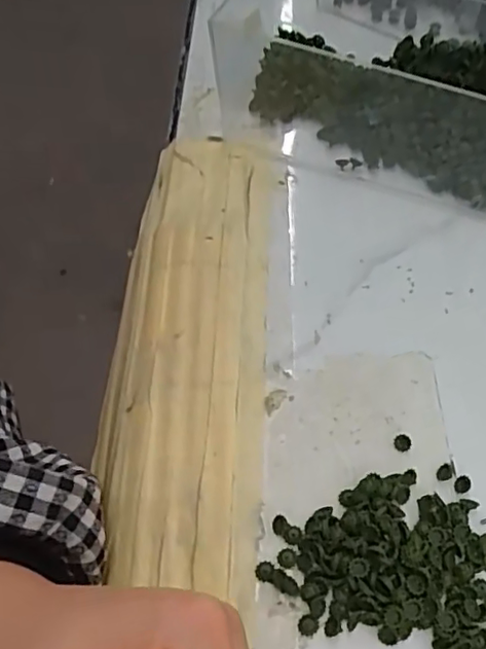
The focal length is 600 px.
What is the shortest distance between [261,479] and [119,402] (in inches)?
3.00

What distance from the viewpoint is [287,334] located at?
12.08 inches

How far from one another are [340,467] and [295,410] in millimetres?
36

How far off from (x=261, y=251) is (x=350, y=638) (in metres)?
0.204

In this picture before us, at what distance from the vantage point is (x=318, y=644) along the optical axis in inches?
8.79

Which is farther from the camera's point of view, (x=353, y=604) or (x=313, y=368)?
(x=313, y=368)

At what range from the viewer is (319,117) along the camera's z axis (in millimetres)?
393

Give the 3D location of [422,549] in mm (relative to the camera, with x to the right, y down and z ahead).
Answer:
(75, 94, 234)

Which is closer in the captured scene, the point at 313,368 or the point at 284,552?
the point at 284,552

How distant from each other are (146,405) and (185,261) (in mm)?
85

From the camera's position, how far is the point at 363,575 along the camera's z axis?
8.98 inches

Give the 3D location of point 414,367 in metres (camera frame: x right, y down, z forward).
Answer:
(0.087, 0.022, 0.295)

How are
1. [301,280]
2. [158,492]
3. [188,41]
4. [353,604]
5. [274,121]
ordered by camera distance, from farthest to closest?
[188,41] > [274,121] > [301,280] > [158,492] > [353,604]

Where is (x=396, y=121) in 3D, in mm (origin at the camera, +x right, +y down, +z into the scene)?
(93, -119, 368)

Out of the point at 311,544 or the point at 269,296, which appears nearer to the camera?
the point at 311,544

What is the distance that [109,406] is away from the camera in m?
0.292

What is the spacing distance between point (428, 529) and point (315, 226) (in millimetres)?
180

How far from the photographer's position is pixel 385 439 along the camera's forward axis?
10.70 inches

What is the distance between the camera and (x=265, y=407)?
0.285 m

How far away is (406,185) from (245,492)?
211 mm

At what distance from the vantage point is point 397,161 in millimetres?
370

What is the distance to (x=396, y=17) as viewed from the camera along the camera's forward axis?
1.492 feet

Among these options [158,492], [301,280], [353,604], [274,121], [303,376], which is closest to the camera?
[353,604]
